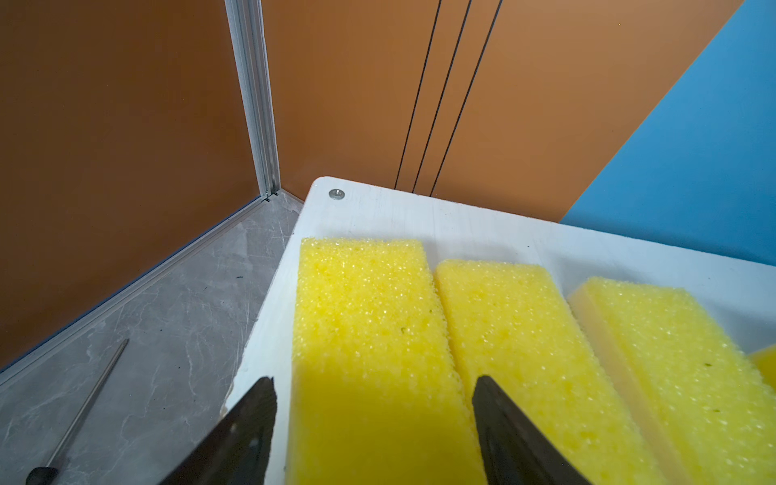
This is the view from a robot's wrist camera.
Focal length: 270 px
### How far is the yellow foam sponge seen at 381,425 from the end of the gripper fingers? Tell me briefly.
0.010 meters, roughly.

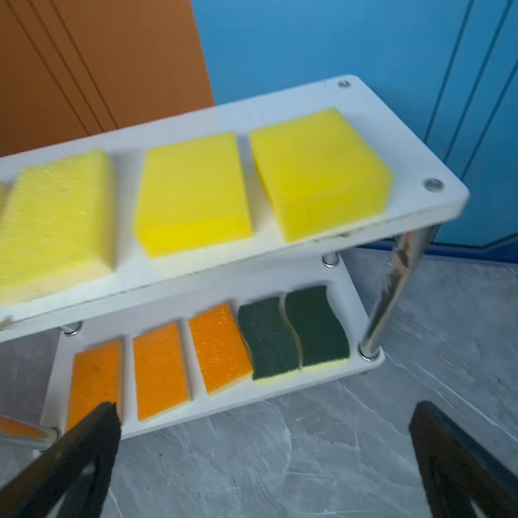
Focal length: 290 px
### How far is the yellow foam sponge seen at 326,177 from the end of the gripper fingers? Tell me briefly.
0.126 meters, roughly.

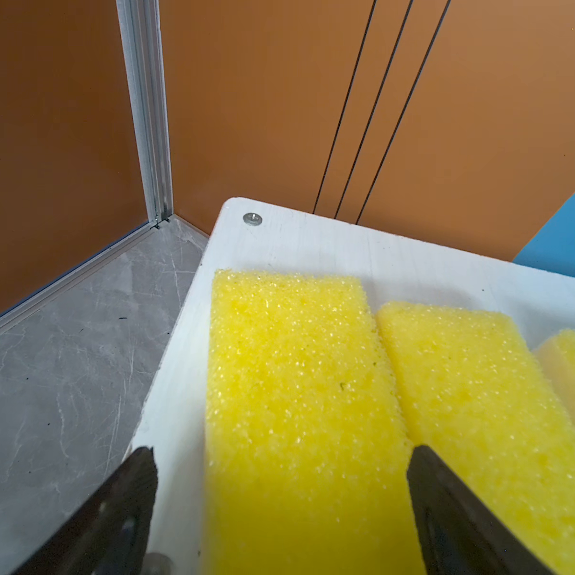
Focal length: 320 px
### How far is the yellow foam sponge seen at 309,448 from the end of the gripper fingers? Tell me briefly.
0.008 meters, roughly.

